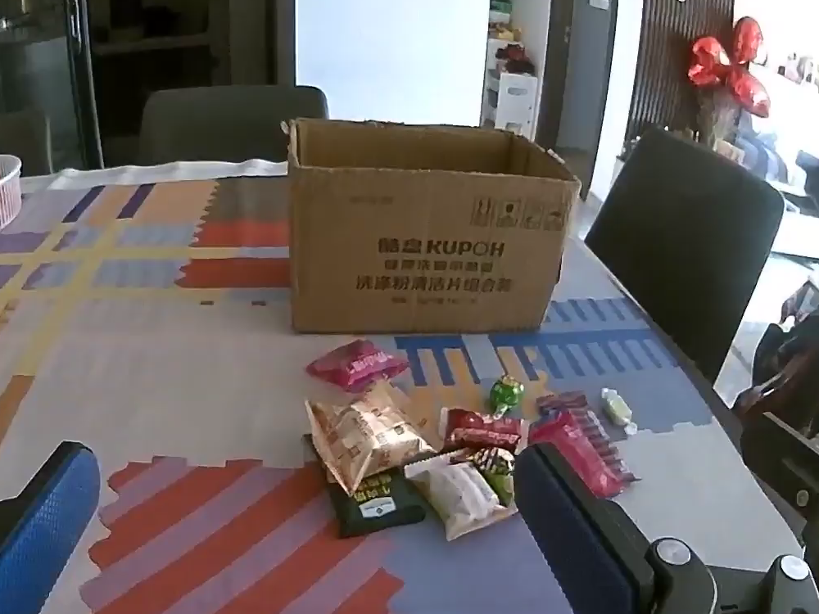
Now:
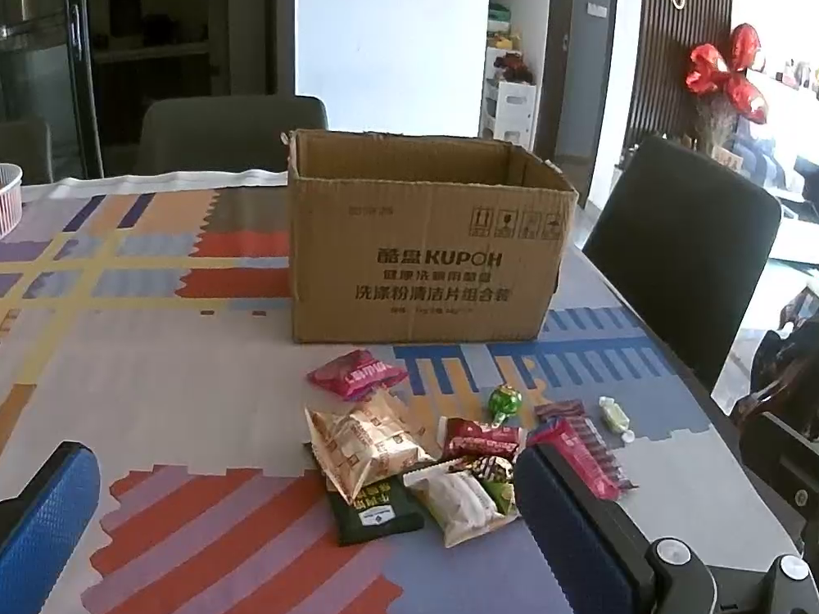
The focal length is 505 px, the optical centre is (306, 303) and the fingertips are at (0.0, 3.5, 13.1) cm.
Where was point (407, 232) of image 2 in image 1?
[408, 221]
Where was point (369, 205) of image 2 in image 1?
[370, 195]
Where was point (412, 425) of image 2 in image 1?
[413, 416]
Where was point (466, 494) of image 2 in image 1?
[467, 485]
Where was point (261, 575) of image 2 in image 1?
[261, 567]
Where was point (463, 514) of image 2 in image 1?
[464, 506]
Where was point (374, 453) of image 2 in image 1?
[375, 444]
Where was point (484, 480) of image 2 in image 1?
[486, 471]
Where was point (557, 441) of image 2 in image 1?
[559, 434]
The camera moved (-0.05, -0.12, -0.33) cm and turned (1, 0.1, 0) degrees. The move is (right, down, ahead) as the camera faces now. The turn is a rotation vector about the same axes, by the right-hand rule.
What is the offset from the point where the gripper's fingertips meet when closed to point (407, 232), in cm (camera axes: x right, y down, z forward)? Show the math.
Match in image 1: (408, 221)
Lens distortion: small
Corrected for the turn = (408, 221) rotated by (-1, -0.1, 0) degrees = (407, 230)
Parallax in y = 230 − 232 = -2 px, too small to triangulate
Depth by eye ≈ 37.2 cm
Right of the camera ≈ 7.6 cm
Down from the camera ≈ -5.4 cm
Offset = (right, down, depth) − fingertips = (7.6, -5.4, 37.2) − (0.0, 3.5, 13.1) = (7.6, -8.9, 24.1) cm
Between the fingers? no
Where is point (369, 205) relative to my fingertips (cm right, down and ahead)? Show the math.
Match in image 1: (370, 195)
Lens distortion: small
Corrected for the turn = (370, 195) rotated by (-1, -0.1, 0) degrees = (369, 204)
Parallax in y = 204 − 205 = -1 px, too small to triangulate
Depth by eye ≈ 36.1 cm
Right of the camera = (x − centre x) × depth / focal length = (369 − 306) × 36.1 / 505 = 4.5 cm
Down from the camera = (y − centre y) × depth / focal length = (205 − 303) × 36.1 / 505 = -7.0 cm
Offset = (right, down, depth) − fingertips = (4.5, -7.0, 36.1) − (0.0, 3.5, 13.1) = (4.5, -10.5, 23.0) cm
Between the fingers? no
